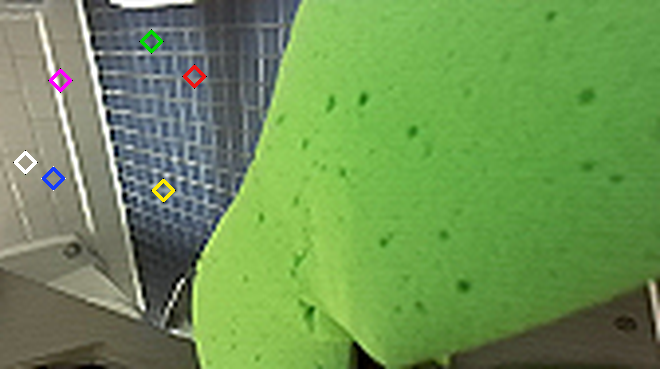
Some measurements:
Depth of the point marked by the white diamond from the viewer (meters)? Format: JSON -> {"estimate_m": 0.876}
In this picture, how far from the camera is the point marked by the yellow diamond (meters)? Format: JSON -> {"estimate_m": 0.948}
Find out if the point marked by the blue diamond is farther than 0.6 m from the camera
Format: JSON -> {"estimate": true}
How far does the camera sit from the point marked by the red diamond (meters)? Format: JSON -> {"estimate_m": 0.749}
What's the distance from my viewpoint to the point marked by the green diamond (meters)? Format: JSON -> {"estimate_m": 0.788}
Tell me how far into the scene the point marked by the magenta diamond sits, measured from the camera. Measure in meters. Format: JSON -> {"estimate_m": 0.890}
